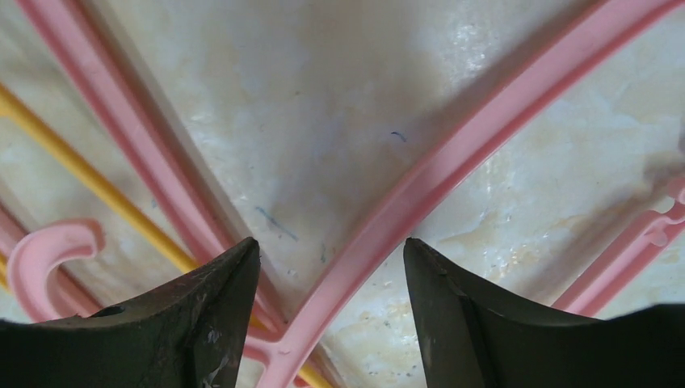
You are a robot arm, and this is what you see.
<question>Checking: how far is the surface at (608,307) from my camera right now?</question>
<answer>about 16.6 cm</answer>
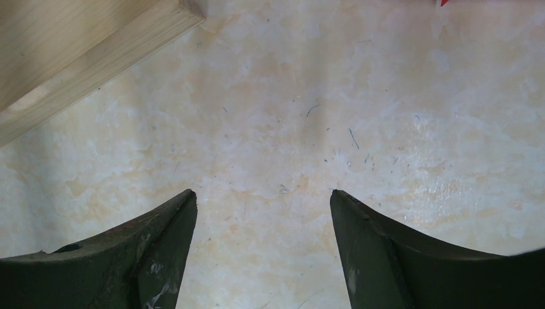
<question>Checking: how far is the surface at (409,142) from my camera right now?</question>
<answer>about 28.7 cm</answer>
